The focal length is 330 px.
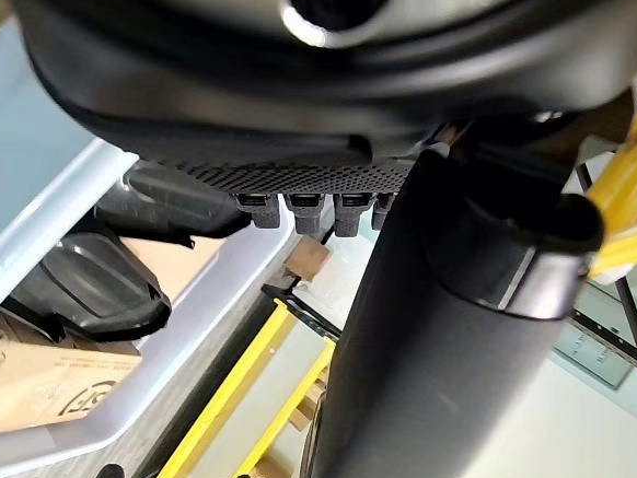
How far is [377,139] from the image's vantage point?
0.185ft

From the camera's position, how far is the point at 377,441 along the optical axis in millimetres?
66

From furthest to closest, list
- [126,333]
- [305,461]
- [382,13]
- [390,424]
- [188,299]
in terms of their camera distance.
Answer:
[188,299]
[126,333]
[305,461]
[390,424]
[382,13]

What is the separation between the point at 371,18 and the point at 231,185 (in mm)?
67

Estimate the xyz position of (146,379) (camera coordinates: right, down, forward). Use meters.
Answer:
(-0.319, 0.261, 0.611)

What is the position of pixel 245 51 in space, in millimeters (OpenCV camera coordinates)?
(-10, -25, 47)

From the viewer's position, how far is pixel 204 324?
2.084 feet

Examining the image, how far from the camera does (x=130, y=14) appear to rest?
0.145ft

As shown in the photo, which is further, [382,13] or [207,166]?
[207,166]

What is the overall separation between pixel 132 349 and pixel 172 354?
0.237ft

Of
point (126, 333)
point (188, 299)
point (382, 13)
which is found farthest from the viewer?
point (188, 299)

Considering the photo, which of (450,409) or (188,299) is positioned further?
(188,299)

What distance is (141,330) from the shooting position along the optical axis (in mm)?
555

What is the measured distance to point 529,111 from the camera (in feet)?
0.16

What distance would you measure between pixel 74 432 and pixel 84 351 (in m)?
0.18

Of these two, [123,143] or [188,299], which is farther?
[188,299]

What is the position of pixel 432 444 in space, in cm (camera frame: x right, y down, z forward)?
(2.3, 4.1, 6.2)

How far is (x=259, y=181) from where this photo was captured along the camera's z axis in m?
0.10

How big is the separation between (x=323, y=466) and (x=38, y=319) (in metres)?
0.48

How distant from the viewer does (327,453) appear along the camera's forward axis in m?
0.08

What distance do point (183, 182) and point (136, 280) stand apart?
15.7 cm

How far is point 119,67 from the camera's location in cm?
4.9

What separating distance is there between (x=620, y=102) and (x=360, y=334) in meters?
0.06
